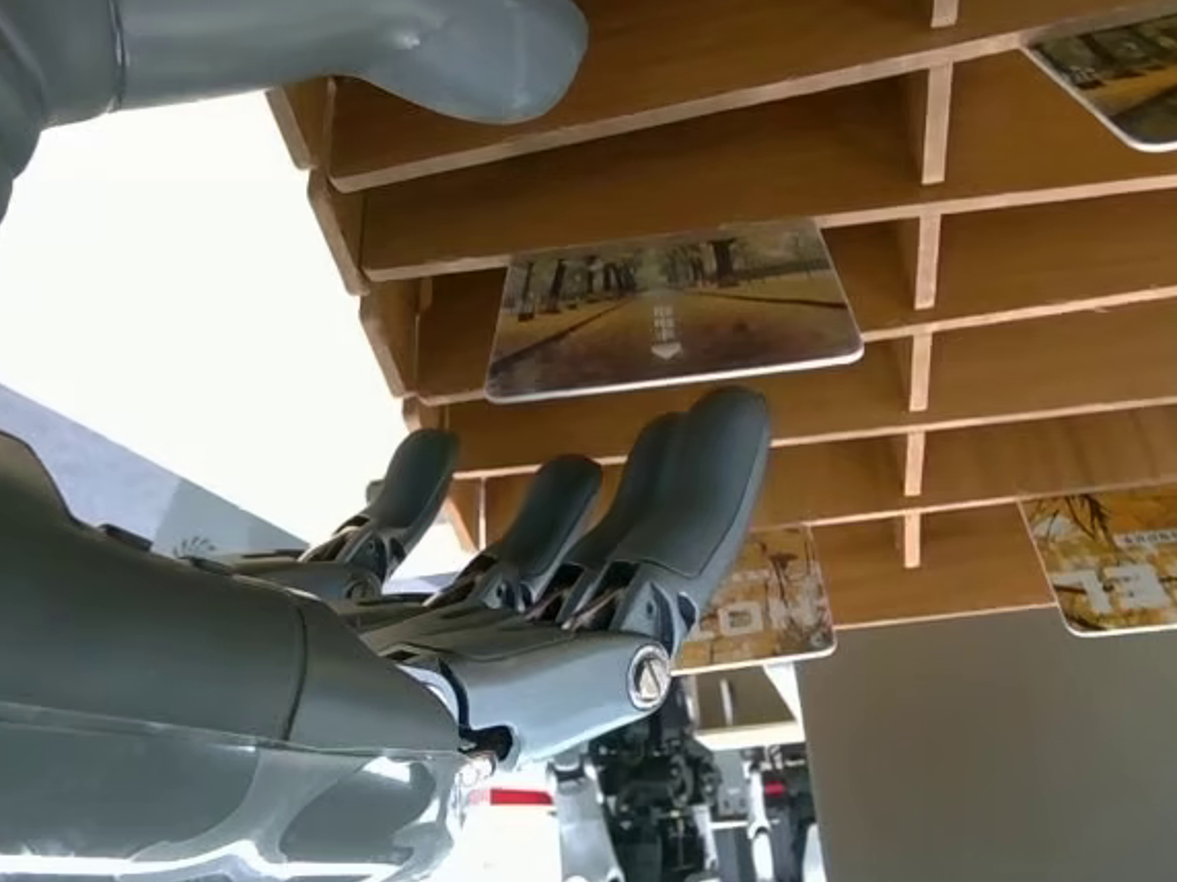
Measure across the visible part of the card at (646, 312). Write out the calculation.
Real size ≈ 5.5 cm
Edge pixels: (497, 331), (842, 289)
Size in the image = √((842 − 497)² + (331 − 289)²) = 348 px
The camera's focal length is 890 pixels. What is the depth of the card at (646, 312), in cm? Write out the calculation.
Distance = focal length × real size / size in the image = 890 × 5.5 / 348 = 14.1 cm
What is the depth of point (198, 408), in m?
0.399
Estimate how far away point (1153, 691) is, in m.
0.307
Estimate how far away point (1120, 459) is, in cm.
19.5
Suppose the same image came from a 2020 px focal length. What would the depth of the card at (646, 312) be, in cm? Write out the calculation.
Distance = focal length × real size / size in the image = 2020 × 5.5 / 348 = 31.9 cm
